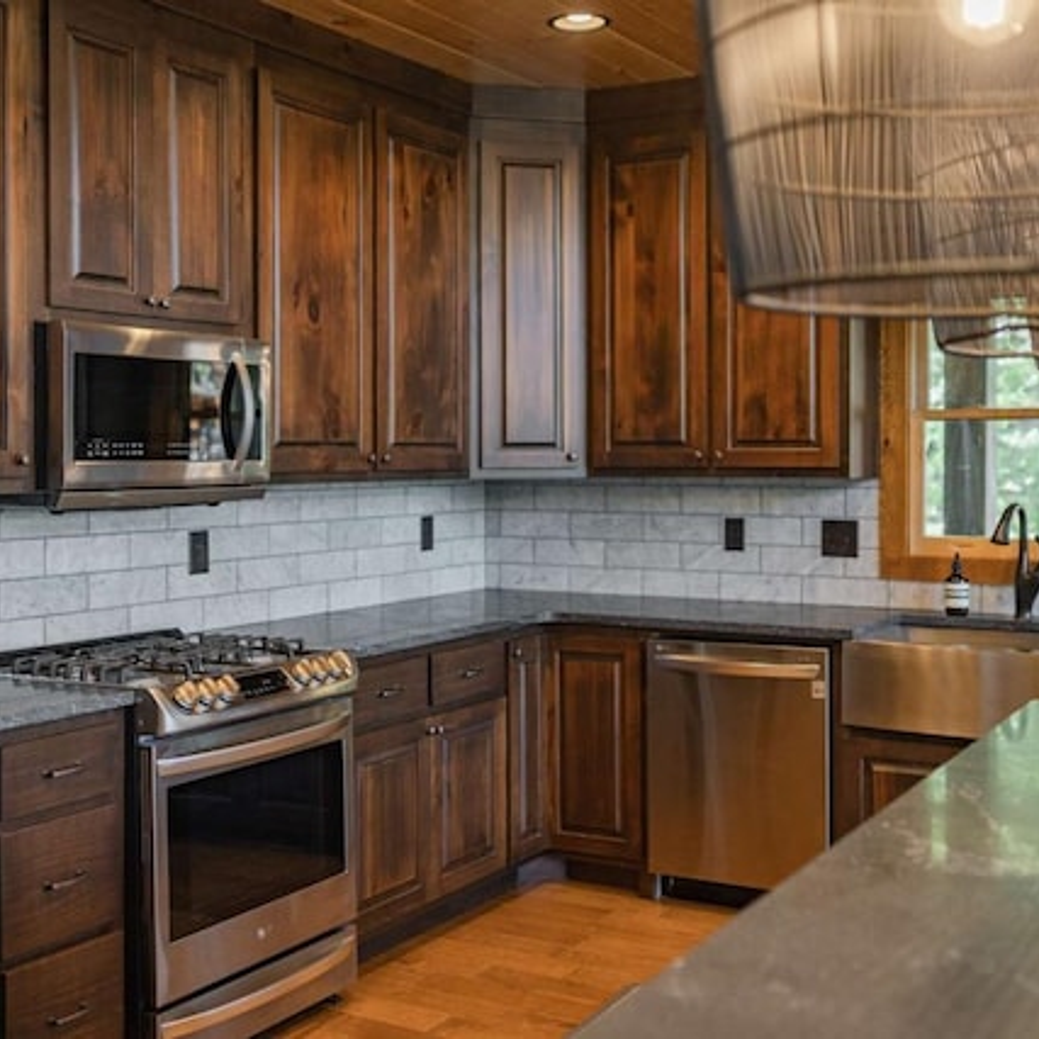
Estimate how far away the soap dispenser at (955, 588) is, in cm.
450.4
